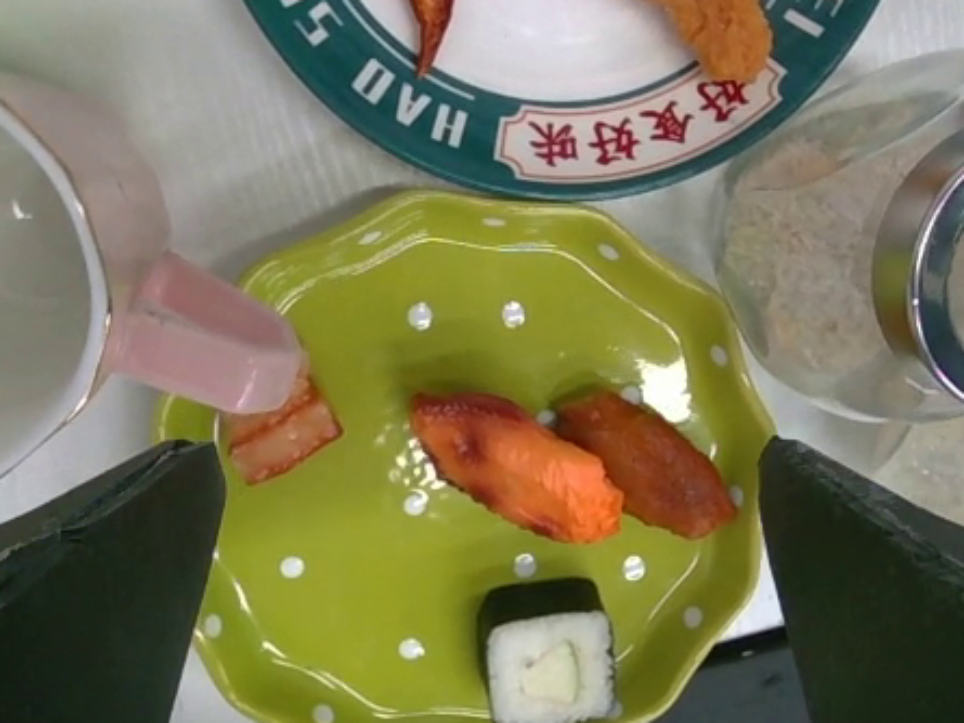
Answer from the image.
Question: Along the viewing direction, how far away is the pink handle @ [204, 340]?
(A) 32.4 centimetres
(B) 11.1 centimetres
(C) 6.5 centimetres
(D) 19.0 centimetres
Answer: D

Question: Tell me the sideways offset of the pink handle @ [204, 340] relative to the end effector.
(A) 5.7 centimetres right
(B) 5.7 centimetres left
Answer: B

